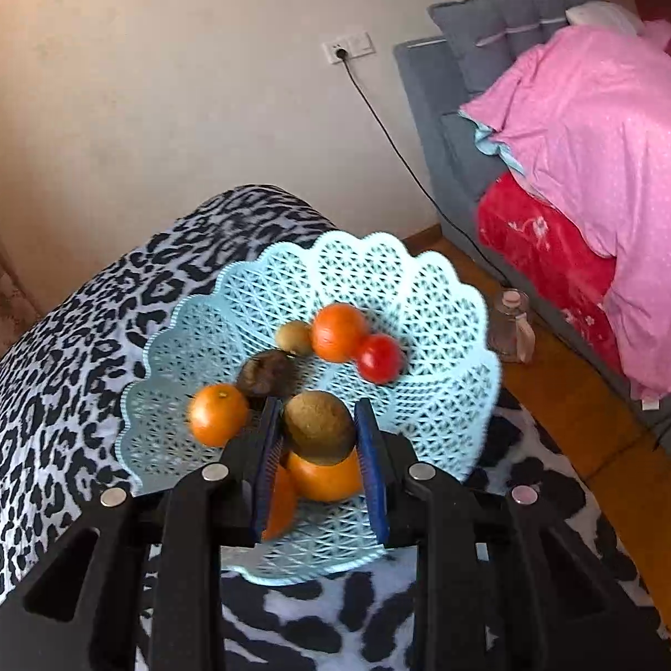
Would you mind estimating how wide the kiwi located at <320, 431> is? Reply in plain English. Best guess: 2 cm.
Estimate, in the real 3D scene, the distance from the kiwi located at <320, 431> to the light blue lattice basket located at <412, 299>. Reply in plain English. 13 cm or so.
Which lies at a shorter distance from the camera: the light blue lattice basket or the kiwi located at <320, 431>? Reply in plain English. Should be the kiwi.
